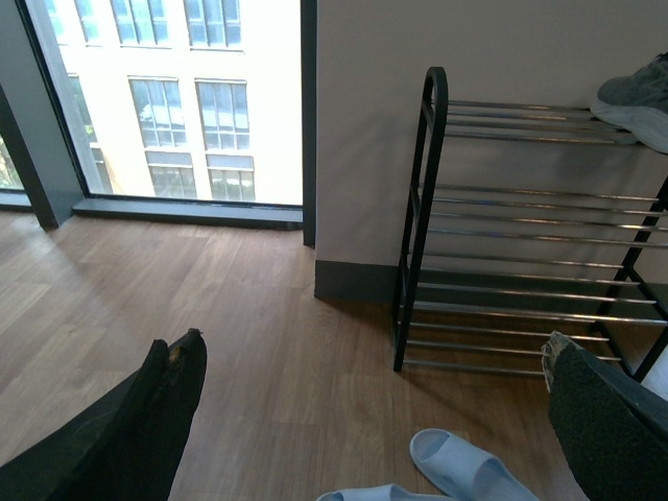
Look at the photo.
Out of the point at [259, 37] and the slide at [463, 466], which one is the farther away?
The point at [259, 37]

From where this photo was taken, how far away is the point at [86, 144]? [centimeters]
134.1 centimeters

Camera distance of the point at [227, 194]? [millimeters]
1392 millimeters

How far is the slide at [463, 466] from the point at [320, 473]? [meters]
0.204 meters

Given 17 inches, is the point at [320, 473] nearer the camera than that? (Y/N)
N

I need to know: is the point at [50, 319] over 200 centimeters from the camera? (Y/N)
N

